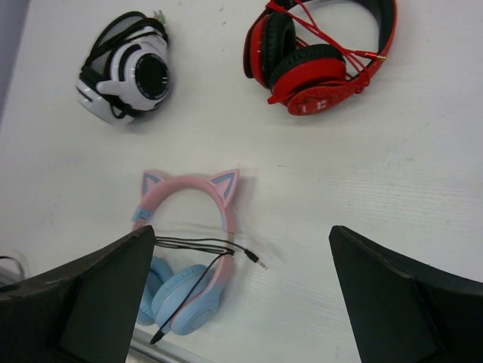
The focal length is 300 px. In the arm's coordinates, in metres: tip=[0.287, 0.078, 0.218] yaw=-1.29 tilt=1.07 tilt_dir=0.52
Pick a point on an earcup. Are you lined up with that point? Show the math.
Earcup: pixel (315, 52)
Spot straight below the gripper: (320, 233)
Offset right in the image ~ 0.021 m
Offset up in the image ~ 0.184 m
Image right, in the arm's axes = (cos(yaw), sin(yaw)) = (cos(-1.29), sin(-1.29)) = (0.277, -0.961)
Image up, in the arm's axes = (-sin(yaw), cos(yaw)) = (0.961, 0.277)
Move = offset right * image right + offset up * image up = 0.021 * (0.277, -0.961) + 0.184 * (0.961, 0.277) = (0.183, 0.031) m
Goal = tip + move = (0.287, 0.078) + (0.183, 0.031) = (0.470, 0.109) m
Length of the move = sqrt(0.183**2 + 0.031**2) = 0.186 m
Lined up (within 0.02 m)? 0.186 >= 0.02, so no
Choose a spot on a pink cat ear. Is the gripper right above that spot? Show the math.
Pink cat ear: pixel (225, 181)
Spot straight below the gripper: (320, 233)
Offset right in the image ~ -0.114 m
Offset up in the image ~ 0.069 m
Image right, in the arm's axes = (cos(yaw), sin(yaw)) = (cos(-1.29), sin(-1.29)) = (0.277, -0.961)
Image up, in the arm's axes = (-sin(yaw), cos(yaw)) = (0.961, 0.277)
Move = offset right * image right + offset up * image up = -0.114 * (0.277, -0.961) + 0.069 * (0.961, 0.277) = (0.035, 0.129) m
Goal = tip + move = (0.287, 0.078) + (0.035, 0.129) = (0.322, 0.207) m
Length of the move = sqrt(0.035**2 + 0.129**2) = 0.134 m
Lined up (within 0.02 m)? 0.134 >= 0.02, so no
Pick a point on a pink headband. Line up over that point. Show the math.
Pink headband: pixel (158, 187)
Spot straight below the gripper: (320, 233)
Offset right in the image ~ -0.231 m
Offset up in the image ~ 0.073 m
Image right, in the arm's axes = (cos(yaw), sin(yaw)) = (cos(-1.29), sin(-1.29)) = (0.277, -0.961)
Image up, in the arm's axes = (-sin(yaw), cos(yaw)) = (0.961, 0.277)
Move = offset right * image right + offset up * image up = -0.231 * (0.277, -0.961) + 0.073 * (0.961, 0.277) = (0.006, 0.242) m
Goal = tip + move = (0.287, 0.078) + (0.006, 0.242) = (0.293, 0.320) m
Length of the move = sqrt(0.006**2 + 0.242**2) = 0.242 m
Already lined up (within 0.02 m)? 0.242 >= 0.02, so no
